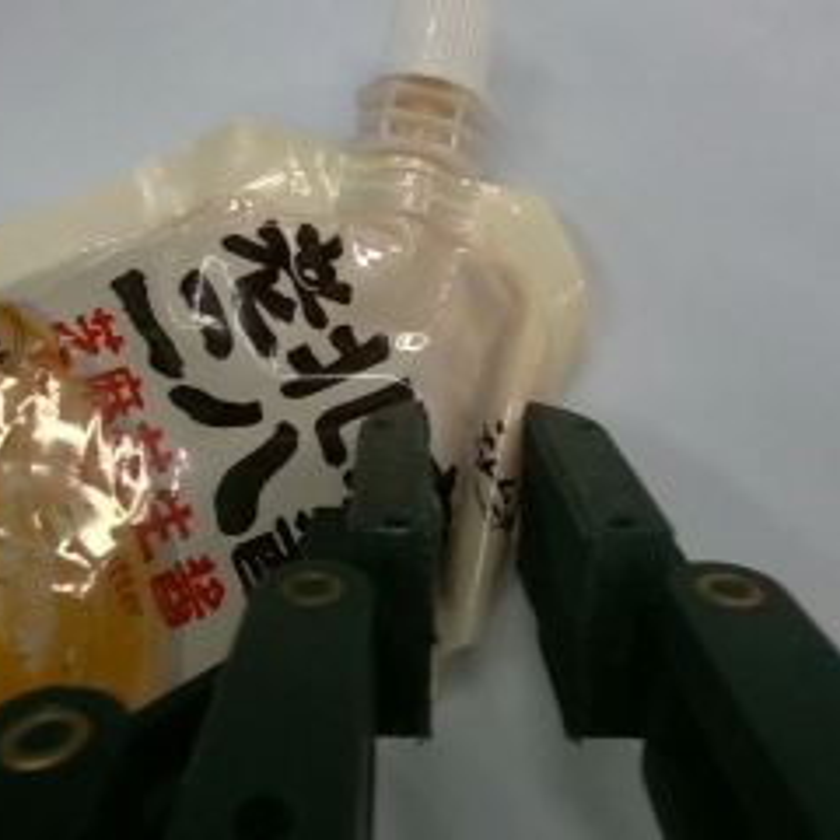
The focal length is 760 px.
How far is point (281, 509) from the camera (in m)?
0.10
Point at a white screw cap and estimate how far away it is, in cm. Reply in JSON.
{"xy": [439, 43], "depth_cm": 11.4}
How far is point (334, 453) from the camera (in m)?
0.10
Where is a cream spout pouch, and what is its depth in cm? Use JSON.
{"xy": [8, 456], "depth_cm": 9.8}
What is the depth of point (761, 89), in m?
0.14
